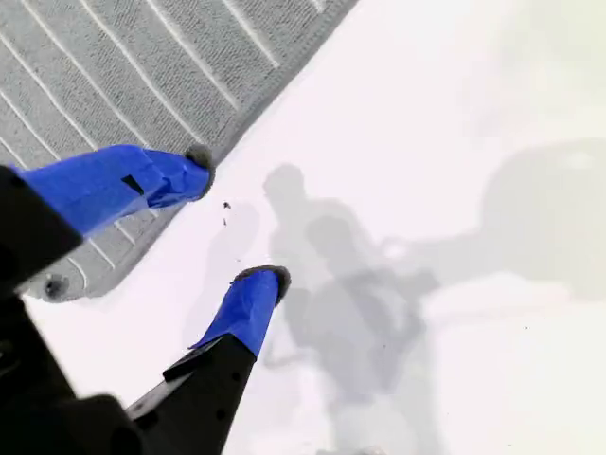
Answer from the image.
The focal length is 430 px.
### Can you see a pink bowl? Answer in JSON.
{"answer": false}

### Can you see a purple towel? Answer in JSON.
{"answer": false}

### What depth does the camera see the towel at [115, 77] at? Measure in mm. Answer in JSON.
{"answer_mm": 185}

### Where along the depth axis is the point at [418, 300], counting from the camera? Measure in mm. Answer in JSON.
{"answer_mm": 168}

